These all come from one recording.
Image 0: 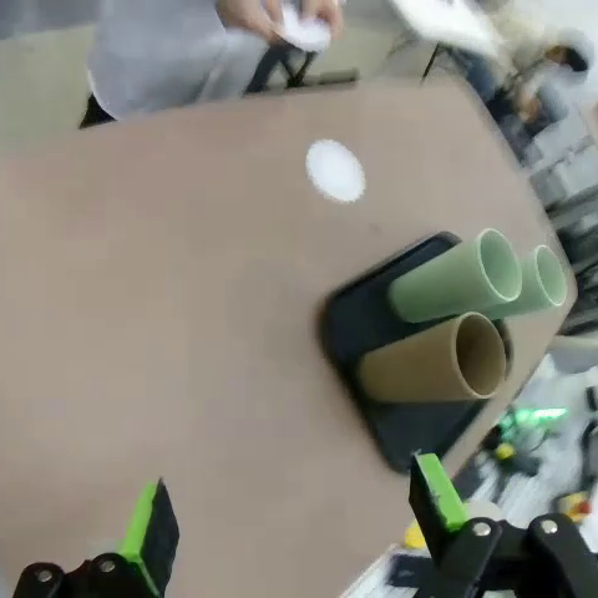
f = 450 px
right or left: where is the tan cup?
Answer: right
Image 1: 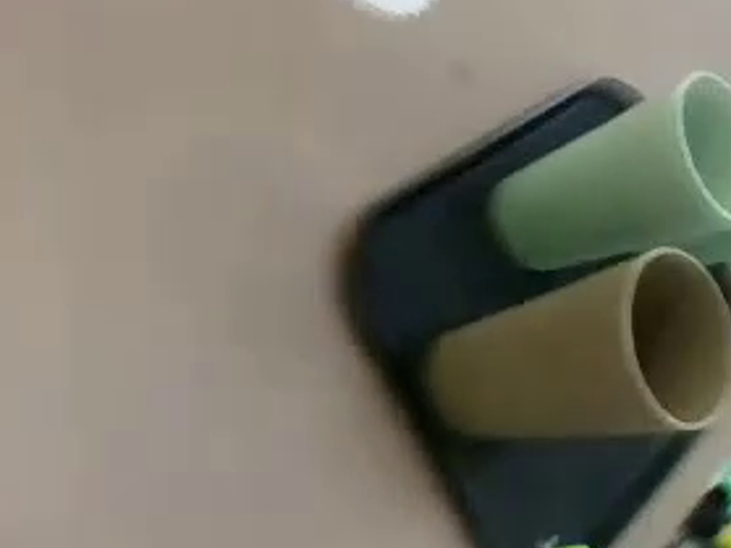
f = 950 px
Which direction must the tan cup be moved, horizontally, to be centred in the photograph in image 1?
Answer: left
